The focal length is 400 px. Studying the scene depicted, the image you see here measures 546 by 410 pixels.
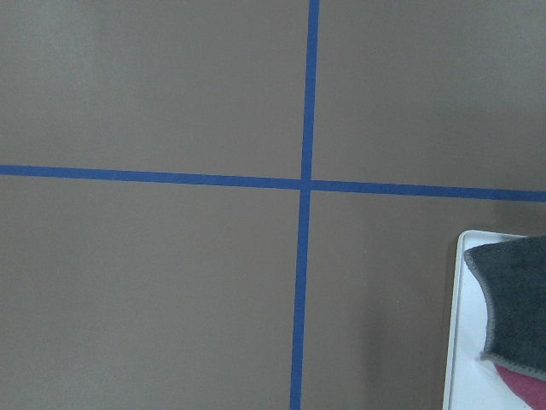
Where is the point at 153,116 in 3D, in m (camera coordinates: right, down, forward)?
(-0.117, -0.089, 0.390)

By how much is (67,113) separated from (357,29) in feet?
0.980

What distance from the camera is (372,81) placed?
0.387 metres

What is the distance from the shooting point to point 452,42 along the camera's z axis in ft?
1.274

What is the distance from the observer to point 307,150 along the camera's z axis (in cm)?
38.4

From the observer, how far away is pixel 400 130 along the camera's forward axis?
38.3cm

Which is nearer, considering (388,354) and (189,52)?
(388,354)

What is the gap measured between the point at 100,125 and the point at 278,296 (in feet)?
0.790

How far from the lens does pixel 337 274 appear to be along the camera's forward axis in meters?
0.374

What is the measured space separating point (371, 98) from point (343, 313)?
20.7 cm

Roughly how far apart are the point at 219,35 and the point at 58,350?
34.2 cm

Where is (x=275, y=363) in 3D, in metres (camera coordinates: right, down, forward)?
(0.002, 0.145, 0.369)

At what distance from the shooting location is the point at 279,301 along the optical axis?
373 millimetres

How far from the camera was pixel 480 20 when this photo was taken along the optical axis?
38.9cm

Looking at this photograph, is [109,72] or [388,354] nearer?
[388,354]

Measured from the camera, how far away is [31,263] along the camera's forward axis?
0.382 meters

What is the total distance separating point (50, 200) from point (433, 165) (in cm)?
37.2

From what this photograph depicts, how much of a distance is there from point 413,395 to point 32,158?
1.401 ft

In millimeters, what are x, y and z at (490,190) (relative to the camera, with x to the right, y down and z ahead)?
(206, -16, 376)

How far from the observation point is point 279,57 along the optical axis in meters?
0.392

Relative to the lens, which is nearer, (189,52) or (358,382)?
(358,382)
